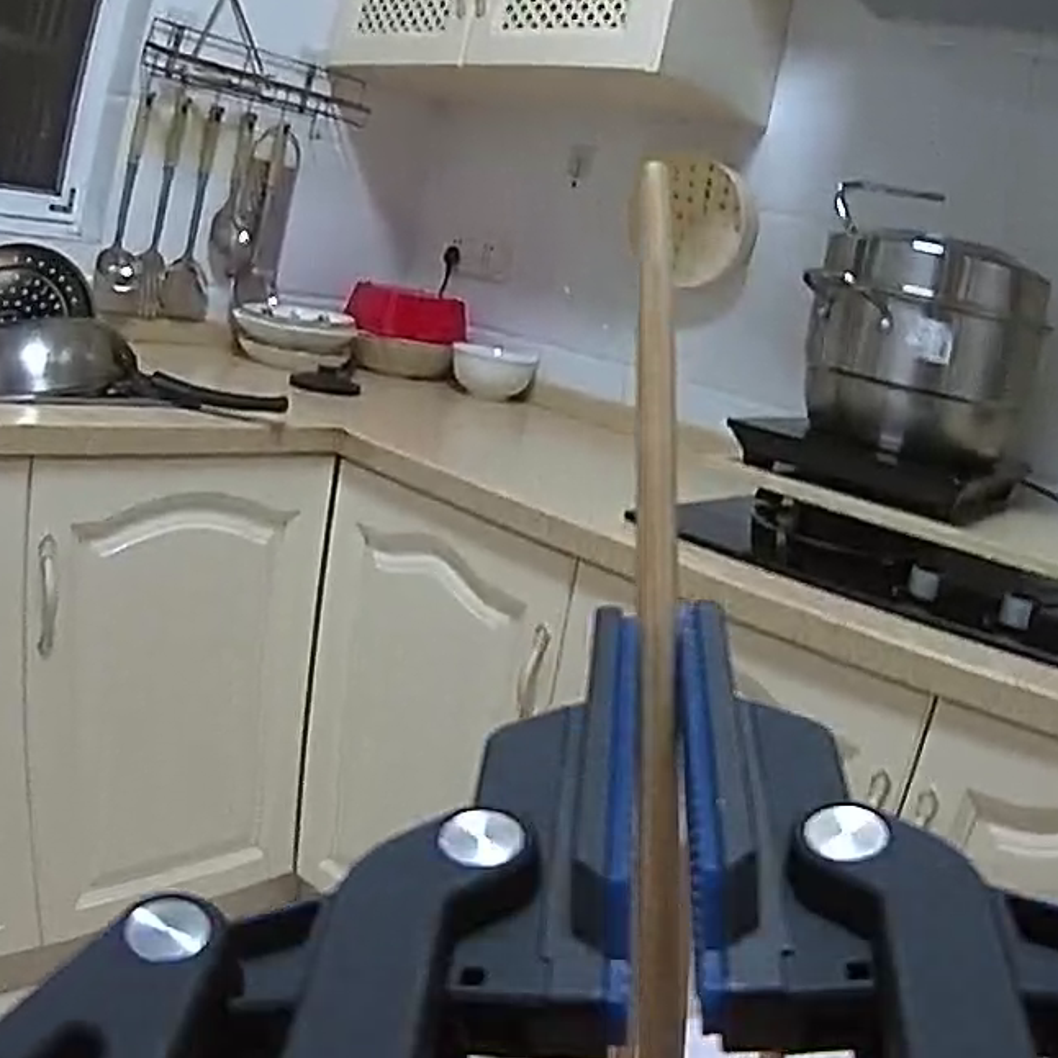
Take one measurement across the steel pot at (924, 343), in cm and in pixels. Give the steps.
Actual span: about 26.7 cm
Edge pixels: (810, 321), (1036, 367)
Apparent span = sqrt((1036 - 810)^2 + (367 - 321)^2) = 231 px
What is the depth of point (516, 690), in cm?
108.6
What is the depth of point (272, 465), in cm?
118.2
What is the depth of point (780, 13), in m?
1.522
